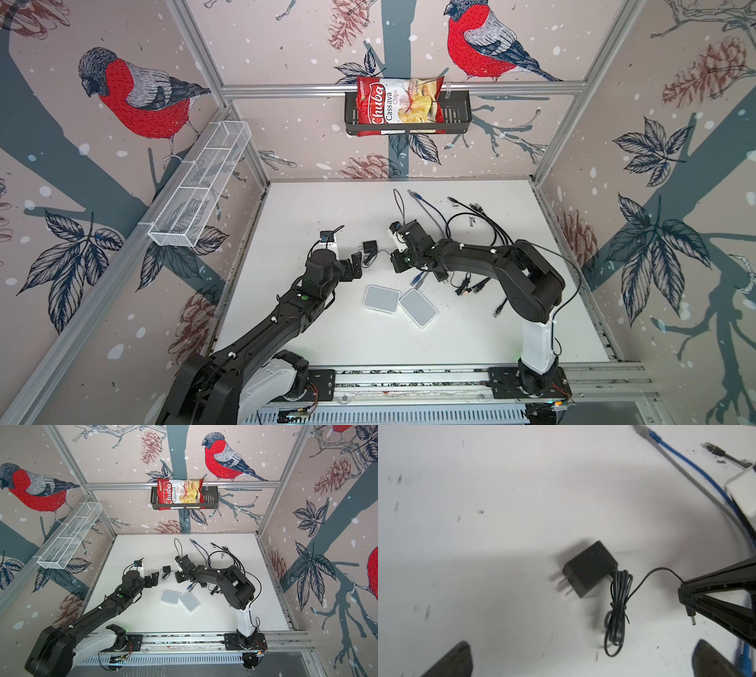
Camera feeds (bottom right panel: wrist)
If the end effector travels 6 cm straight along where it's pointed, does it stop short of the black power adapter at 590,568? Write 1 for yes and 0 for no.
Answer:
1
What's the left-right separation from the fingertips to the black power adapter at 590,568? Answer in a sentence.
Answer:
Taken left-right from the claw, the black power adapter at 590,568 is located 0.012 m to the right.
